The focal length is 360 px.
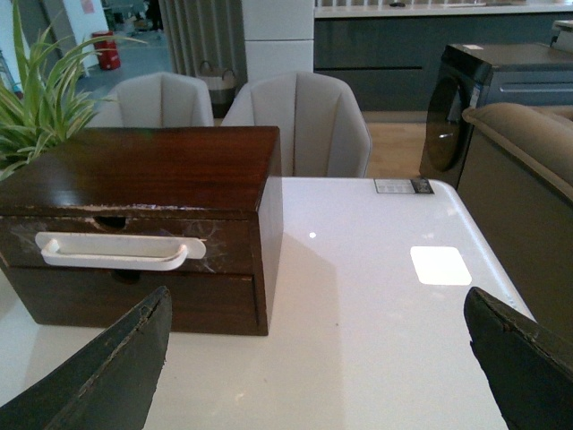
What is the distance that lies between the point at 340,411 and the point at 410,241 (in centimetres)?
38.1

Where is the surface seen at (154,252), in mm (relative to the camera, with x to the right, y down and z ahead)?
(-153, 38, 412)

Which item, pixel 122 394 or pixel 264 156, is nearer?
pixel 122 394

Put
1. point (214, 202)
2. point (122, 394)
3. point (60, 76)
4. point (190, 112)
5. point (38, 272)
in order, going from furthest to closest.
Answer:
point (190, 112)
point (60, 76)
point (38, 272)
point (214, 202)
point (122, 394)

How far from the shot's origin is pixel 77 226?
0.406 meters

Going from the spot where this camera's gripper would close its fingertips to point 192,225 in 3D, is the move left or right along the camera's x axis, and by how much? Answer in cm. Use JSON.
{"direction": "left", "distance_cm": 11.2}

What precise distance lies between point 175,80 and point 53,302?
908 millimetres

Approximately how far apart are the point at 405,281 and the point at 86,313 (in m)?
0.495

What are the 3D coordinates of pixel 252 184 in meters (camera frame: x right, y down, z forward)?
(-0.041, -0.042, 0.426)

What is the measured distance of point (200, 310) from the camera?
46.8 centimetres

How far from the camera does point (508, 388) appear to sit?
0.083 metres

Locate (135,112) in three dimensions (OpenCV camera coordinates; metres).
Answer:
(-0.512, -0.362, 1.202)

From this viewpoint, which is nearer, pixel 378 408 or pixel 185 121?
pixel 378 408

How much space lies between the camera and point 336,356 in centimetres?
48.1

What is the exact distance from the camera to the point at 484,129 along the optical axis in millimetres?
1626

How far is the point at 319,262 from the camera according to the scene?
0.650m

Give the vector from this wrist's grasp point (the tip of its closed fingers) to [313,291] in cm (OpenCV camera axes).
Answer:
(3.7, 9.6, 48.4)

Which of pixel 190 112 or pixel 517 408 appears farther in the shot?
pixel 190 112

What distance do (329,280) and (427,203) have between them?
35.1 centimetres

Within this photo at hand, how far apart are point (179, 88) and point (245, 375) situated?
39.87 inches

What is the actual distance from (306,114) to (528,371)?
121.6cm

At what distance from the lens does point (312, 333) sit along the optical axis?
1.678 ft

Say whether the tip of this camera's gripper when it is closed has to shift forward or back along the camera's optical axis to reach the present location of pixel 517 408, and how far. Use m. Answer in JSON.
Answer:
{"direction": "back", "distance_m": 0.020}

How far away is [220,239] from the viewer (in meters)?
0.401

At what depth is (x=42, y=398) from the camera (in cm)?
6.2

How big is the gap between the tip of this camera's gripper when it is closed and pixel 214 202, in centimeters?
30.9

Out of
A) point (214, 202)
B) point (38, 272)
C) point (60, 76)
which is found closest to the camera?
point (214, 202)
